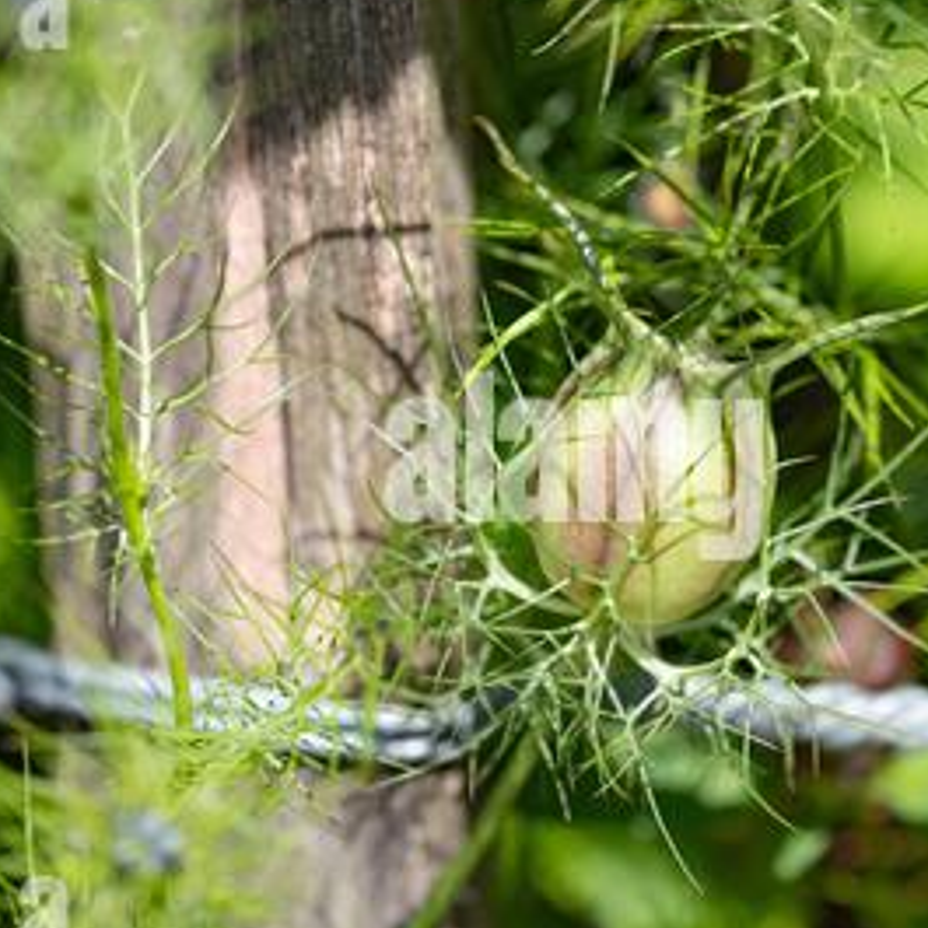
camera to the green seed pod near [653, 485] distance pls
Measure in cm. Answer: 32.2 cm
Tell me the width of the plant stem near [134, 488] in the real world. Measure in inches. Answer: 0.1 in
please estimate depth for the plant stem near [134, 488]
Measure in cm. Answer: 31.8 cm
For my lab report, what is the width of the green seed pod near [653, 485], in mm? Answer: 21 mm
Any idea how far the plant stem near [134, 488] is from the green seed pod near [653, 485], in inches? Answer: 1.8 in
